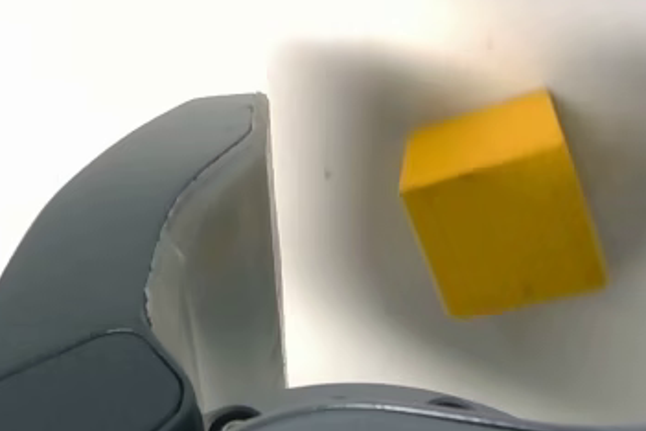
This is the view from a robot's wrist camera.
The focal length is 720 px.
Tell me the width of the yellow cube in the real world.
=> 41mm
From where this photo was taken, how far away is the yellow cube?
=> 179mm
